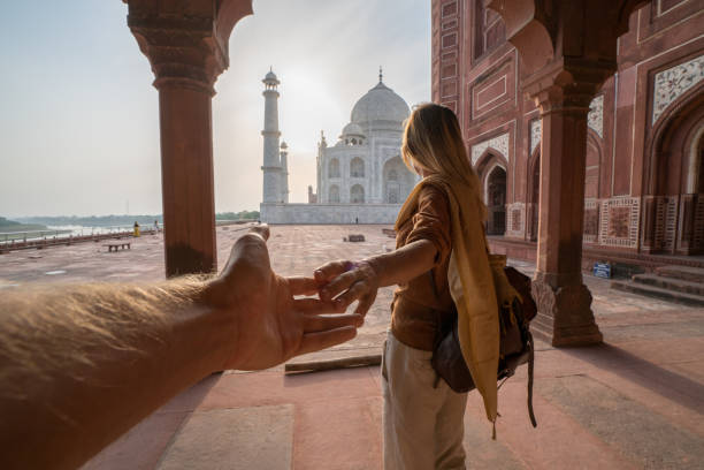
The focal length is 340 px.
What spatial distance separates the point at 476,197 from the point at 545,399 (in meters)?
1.55

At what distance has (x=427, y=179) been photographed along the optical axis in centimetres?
99

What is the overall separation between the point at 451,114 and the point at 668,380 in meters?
2.38

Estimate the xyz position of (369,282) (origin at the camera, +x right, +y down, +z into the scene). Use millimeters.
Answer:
(39, 104, 732)

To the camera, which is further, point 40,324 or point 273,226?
point 273,226

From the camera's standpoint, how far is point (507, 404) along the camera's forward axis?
186cm

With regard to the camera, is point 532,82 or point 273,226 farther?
point 273,226

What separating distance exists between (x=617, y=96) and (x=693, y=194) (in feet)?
7.24

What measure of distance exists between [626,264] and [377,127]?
108ft

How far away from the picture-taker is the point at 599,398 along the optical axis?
6.32ft

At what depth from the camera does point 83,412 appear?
36 centimetres

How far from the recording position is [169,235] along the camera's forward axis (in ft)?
7.39

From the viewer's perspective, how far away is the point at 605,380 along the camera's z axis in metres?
2.14

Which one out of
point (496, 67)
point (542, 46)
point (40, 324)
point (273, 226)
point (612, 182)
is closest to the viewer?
point (40, 324)

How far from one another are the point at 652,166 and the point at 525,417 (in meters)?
6.52

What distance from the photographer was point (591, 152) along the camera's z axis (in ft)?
23.5

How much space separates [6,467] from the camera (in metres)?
0.29

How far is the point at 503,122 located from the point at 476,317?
986 centimetres

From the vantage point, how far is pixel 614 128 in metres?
6.50

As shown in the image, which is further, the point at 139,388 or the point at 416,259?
the point at 416,259

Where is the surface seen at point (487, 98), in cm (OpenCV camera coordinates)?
(399, -402, 989)

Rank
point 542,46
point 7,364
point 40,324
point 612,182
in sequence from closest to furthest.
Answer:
point 7,364
point 40,324
point 542,46
point 612,182

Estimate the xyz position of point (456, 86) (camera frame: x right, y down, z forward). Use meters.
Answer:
(3.61, -5.12, 11.61)
